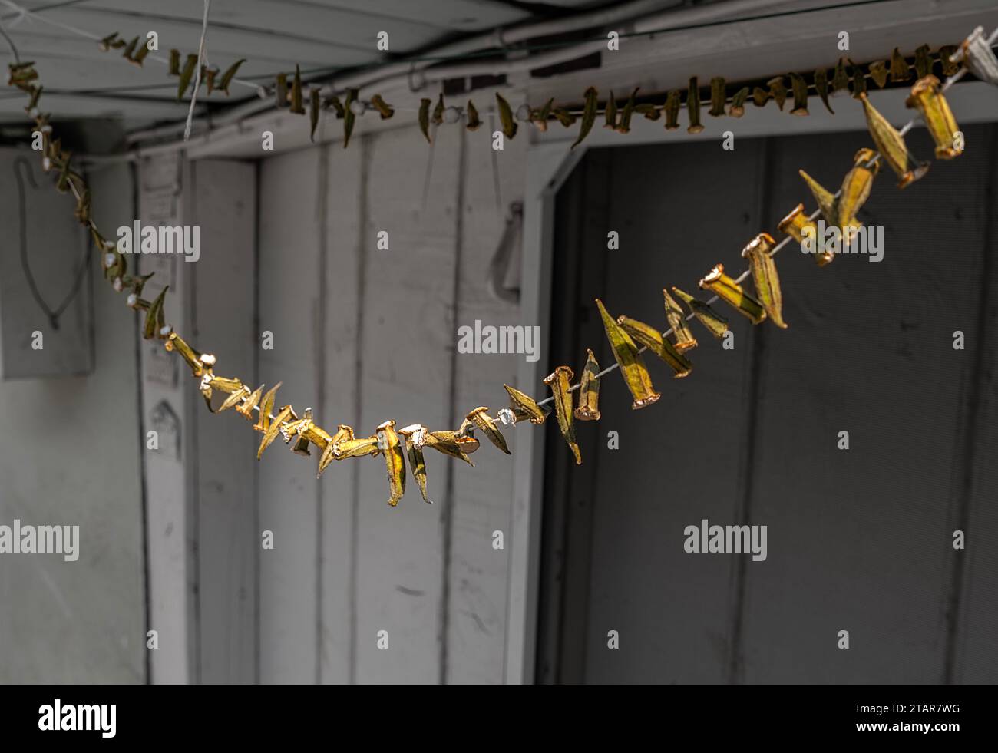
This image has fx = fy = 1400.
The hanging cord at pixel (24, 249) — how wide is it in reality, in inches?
4
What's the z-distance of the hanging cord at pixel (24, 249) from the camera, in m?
1.90
